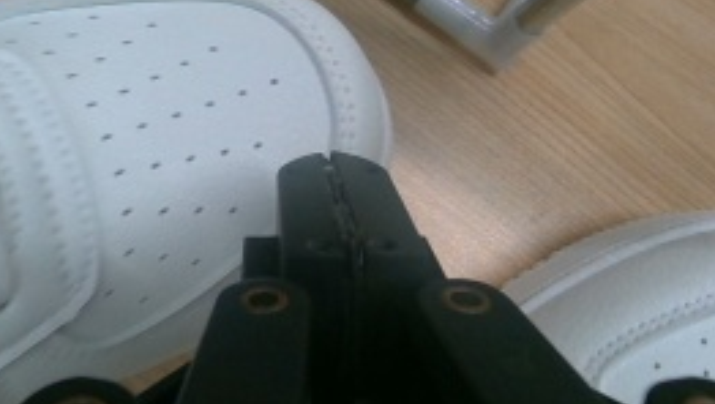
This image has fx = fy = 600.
<question>How far does the camera sit from the laced sneaker at (39, 181)?
1) 15.1 cm
2) 21.9 cm
3) 10.4 cm</question>
<answer>3)</answer>
<question>Depth estimate for the shoe rack at (498, 28), please.
1) 9.8 cm
2) 34.6 cm
3) 18.4 cm</question>
<answer>3)</answer>
<question>Length of the straight line joining the shoe rack at (498, 28) and point (132, 167)?
1) 12.1 cm
2) 17.4 cm</question>
<answer>1)</answer>
